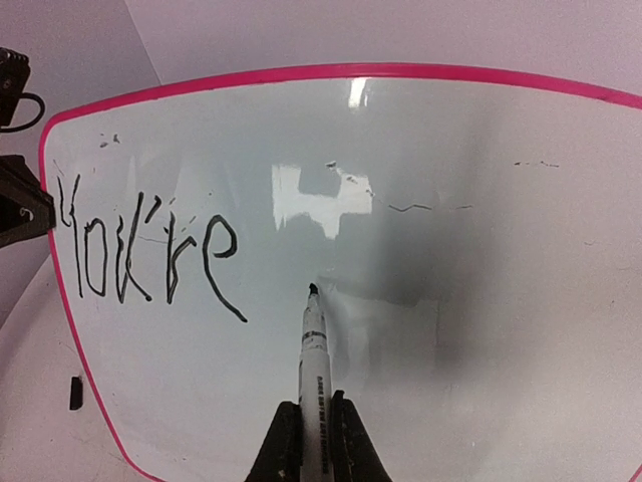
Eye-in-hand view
closest to cam between the spot at (274, 193) and the white marker at pixel (313, 373)?
In the comparison between the spot at (274, 193) and the white marker at pixel (313, 373), the closer to the camera is the white marker at pixel (313, 373).
Which is nearer to the camera, would you say: the spot at (426, 391) or the spot at (148, 385)?
In the comparison between the spot at (426, 391) and the spot at (148, 385), the closer to the camera is the spot at (426, 391).
Along the viewing direction, how far away is the spot at (596, 378), in mm? A rough figure will do.
The depth of the spot at (596, 378) is 126 mm.
